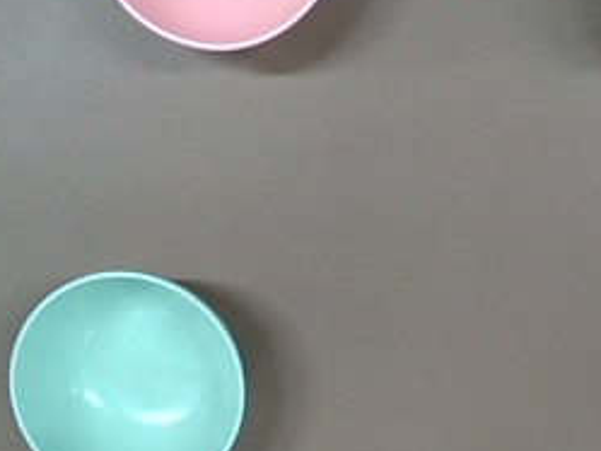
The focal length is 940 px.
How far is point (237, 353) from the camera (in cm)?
54.9
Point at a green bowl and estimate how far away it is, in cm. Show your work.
Position in the image: (129, 370)
Edge pixels: (10, 387), (244, 387)
Size in the image = 244 - 10 = 234 px
Real size ≈ 13.7 cm
Distance = focal length * real size / size in the image = 940 * 13.7 / 234 = 55.0 cm
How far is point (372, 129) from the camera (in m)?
0.553
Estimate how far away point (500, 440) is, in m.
0.581
